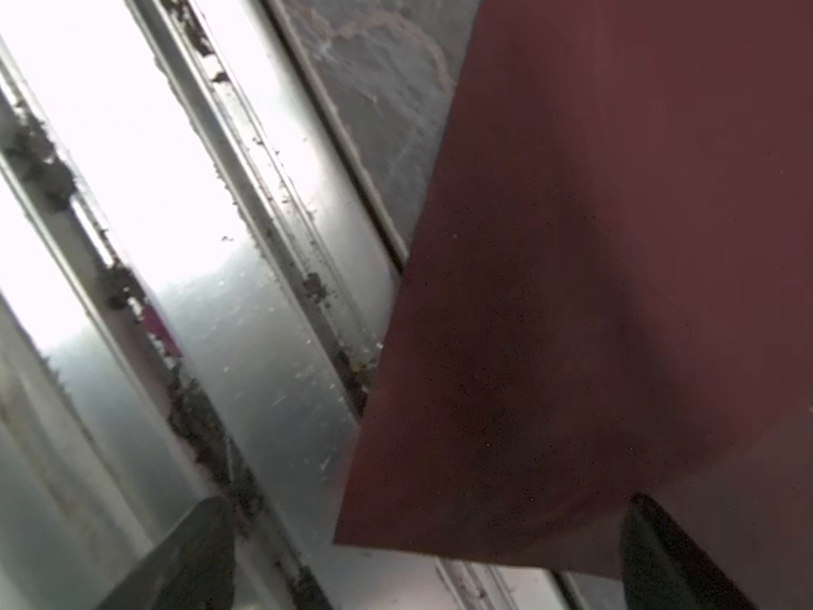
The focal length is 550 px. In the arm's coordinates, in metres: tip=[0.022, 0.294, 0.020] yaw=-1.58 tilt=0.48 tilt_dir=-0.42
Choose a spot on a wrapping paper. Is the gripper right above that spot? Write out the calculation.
Wrapping paper: pixel (810, 279)
Going straight down, the gripper lands at: (409, 502)
Offset right in the image ≈ 0.095 m
Offset up in the image ≈ 0.038 m
Image right, in the arm's axes = (cos(yaw), sin(yaw)) = (cos(-1.58), sin(-1.58)) = (-0.009, -1.000)
Image up, in the arm's axes = (-sin(yaw), cos(yaw)) = (1.000, -0.009)
Move = offset right × image right + offset up × image up = 0.095 × (-0.009, -1.000) + 0.038 × (1.000, -0.009) = (0.037, -0.095) m
New position = tip + move = (0.022, 0.294) + (0.037, -0.095) = (0.059, 0.199) m
Length of the move = √(0.037² + (-0.095)²) = 0.102 m
Lined up (within 0.02 m)? 0.102 ≥ 0.02, so no
